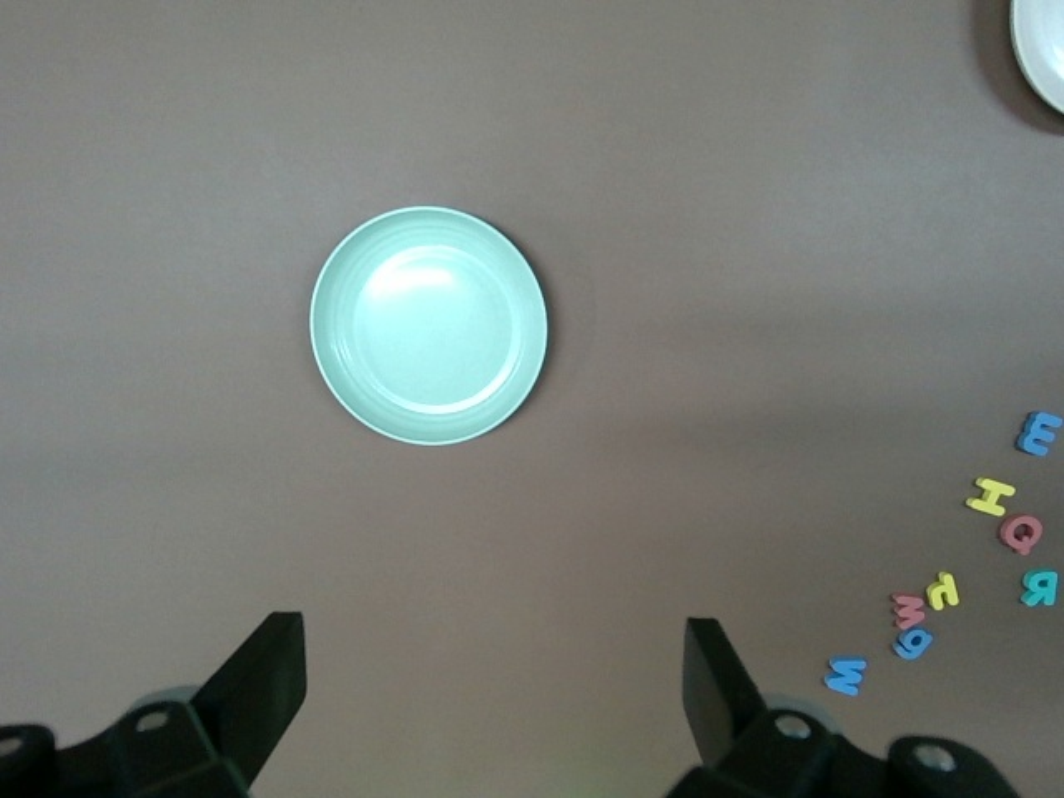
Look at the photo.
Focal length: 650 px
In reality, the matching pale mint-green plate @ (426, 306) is 19.7cm wide.
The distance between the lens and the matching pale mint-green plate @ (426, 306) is 55.5cm.
